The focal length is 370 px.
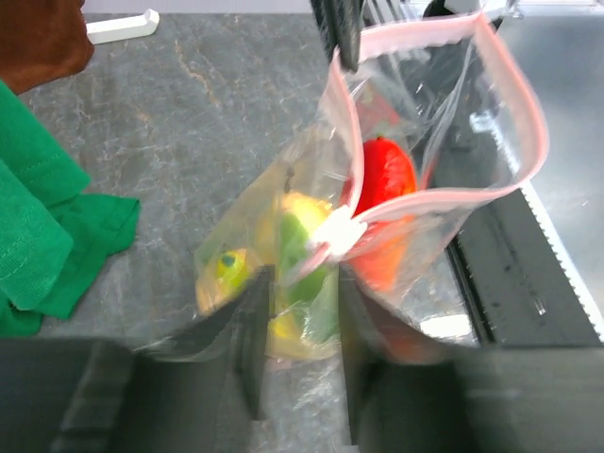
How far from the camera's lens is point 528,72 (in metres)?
0.635

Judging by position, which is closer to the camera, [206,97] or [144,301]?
[144,301]

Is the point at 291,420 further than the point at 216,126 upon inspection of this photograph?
No

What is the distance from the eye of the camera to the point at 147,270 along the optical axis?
15.54 inches

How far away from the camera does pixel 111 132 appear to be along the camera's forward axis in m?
0.495

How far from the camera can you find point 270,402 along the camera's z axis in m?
0.336

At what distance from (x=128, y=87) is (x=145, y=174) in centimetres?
17.6

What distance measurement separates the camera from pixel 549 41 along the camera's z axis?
691mm

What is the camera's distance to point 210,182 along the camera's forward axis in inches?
18.18

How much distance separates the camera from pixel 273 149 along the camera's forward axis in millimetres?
498

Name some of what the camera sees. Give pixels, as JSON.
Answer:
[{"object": "white slider", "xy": [338, 230]}]

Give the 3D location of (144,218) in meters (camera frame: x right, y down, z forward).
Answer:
(-0.189, -0.011, 0.428)

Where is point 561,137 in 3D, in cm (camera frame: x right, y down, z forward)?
(38.2, -13.7, 55.1)

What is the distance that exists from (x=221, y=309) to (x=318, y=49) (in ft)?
2.040

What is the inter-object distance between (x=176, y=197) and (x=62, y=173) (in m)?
0.267

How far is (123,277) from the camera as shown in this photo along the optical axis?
38.8cm

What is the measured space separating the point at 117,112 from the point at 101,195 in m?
0.155

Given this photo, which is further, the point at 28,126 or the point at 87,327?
the point at 87,327
